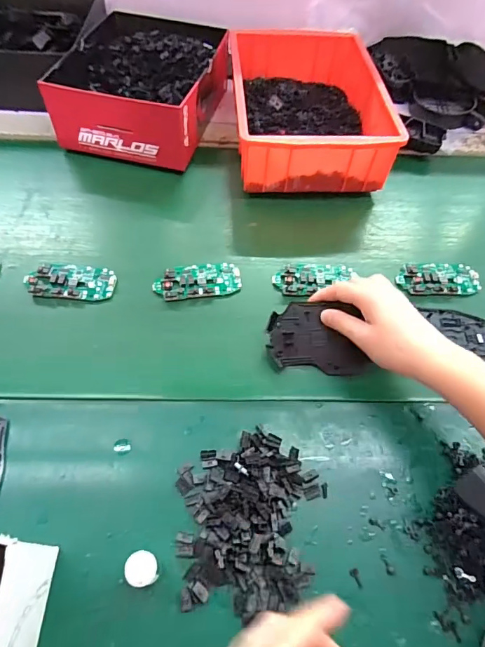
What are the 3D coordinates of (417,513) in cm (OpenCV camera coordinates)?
(15.2, 16.4, 36.4)

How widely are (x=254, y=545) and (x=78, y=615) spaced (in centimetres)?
13.9

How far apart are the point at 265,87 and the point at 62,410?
0.564 metres

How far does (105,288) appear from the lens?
472 mm

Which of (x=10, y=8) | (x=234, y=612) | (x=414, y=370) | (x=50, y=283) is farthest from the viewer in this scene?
(x=10, y=8)

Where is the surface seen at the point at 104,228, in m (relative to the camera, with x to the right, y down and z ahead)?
(-0.172, -0.119, 0.524)

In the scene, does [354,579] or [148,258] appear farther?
[148,258]

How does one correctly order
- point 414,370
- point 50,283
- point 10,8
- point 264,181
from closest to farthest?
point 414,370 → point 50,283 → point 264,181 → point 10,8

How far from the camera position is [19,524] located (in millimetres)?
339

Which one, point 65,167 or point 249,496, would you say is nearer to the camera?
point 249,496

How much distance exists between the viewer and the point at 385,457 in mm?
387

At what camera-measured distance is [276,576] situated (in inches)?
12.92

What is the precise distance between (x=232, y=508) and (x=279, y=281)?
0.833 feet

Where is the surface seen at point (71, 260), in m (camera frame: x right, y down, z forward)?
(-0.203, -0.074, 0.498)

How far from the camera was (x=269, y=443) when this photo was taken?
0.381 meters

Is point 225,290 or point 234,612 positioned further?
point 225,290

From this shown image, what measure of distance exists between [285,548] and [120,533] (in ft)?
0.442

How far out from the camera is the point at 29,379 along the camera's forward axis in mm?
504

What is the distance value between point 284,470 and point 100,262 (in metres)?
0.313

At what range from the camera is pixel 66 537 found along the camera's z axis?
13.38 inches

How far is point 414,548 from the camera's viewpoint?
0.349 m

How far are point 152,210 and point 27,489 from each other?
13.87 inches

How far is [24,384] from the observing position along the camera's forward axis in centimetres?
50.4
